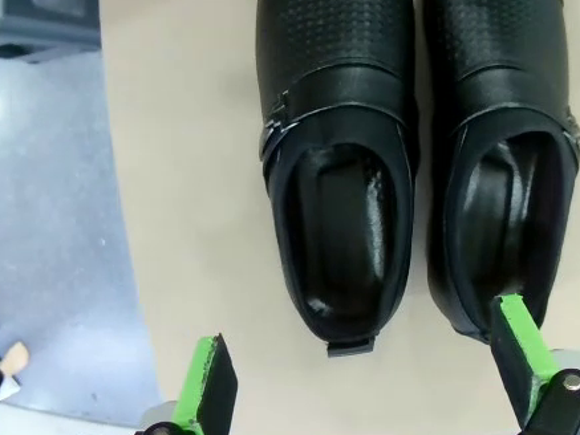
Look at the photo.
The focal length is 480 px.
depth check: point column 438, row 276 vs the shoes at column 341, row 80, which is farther point column 438, row 276
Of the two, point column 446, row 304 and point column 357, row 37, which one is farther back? point column 446, row 304
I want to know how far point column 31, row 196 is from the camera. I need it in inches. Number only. 53.7
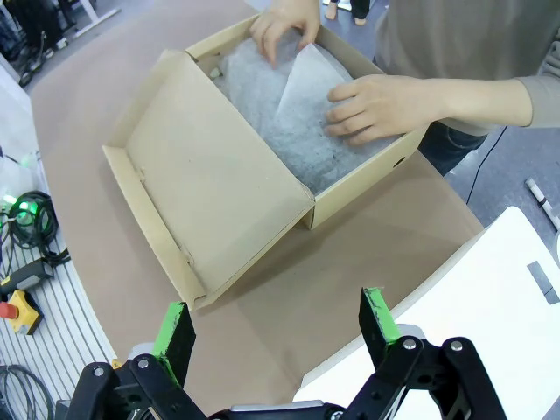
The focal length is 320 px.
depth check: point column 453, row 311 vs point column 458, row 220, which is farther point column 458, row 220
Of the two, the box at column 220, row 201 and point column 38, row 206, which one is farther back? point column 38, row 206
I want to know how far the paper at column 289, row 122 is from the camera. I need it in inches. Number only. 17.4
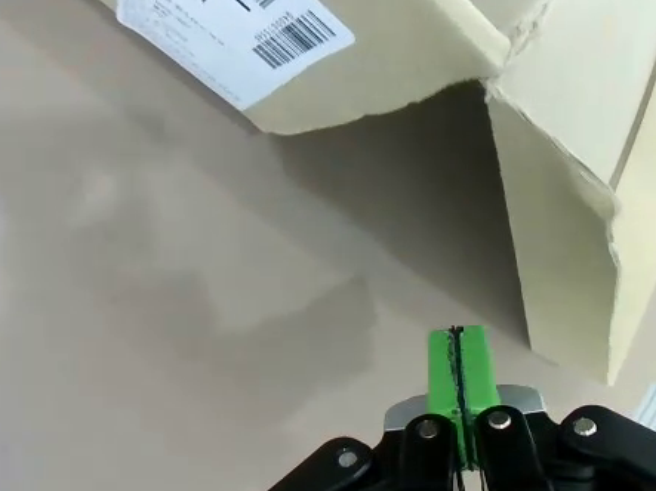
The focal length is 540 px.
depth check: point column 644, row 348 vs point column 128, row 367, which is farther point column 644, row 348
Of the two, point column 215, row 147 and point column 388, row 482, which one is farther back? point column 215, row 147
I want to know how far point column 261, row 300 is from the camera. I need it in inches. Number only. 7.7
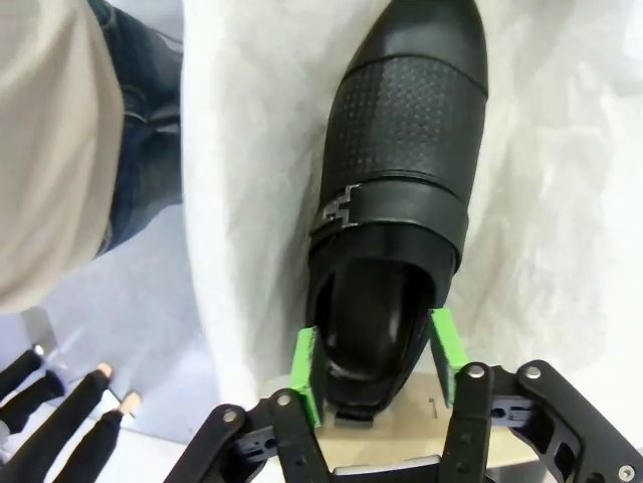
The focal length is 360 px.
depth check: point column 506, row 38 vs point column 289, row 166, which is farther point column 506, row 38
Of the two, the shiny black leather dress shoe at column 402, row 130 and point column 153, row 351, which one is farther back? point column 153, row 351
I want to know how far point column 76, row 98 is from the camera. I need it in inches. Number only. 9.7
